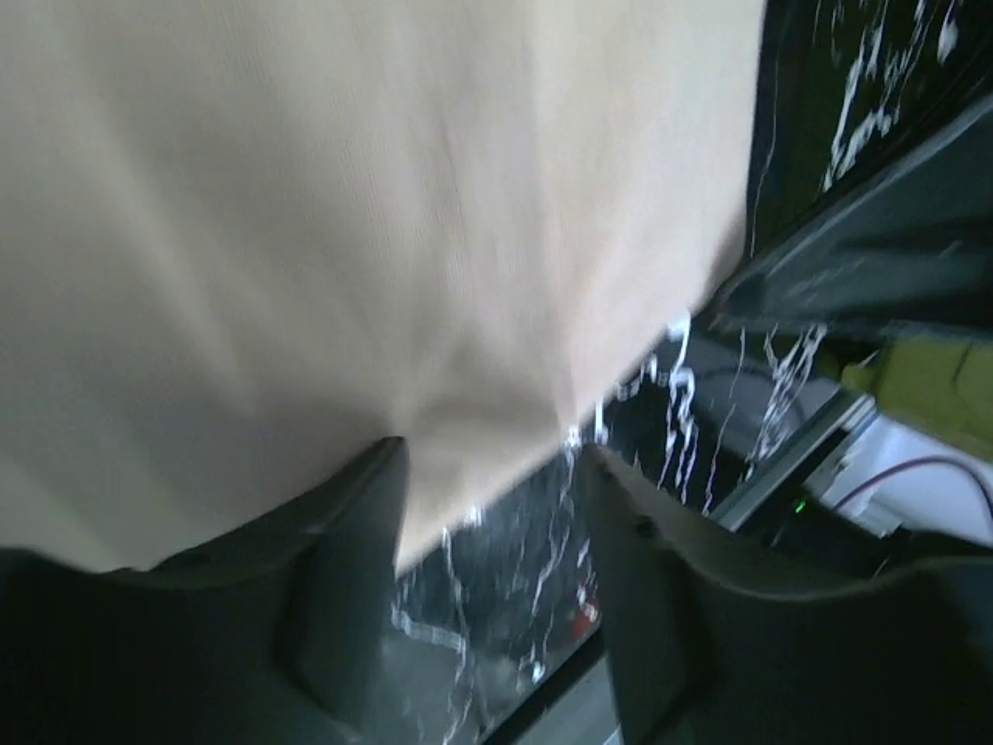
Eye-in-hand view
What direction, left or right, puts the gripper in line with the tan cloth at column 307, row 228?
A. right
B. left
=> B
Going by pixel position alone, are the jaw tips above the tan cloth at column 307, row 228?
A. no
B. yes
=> A
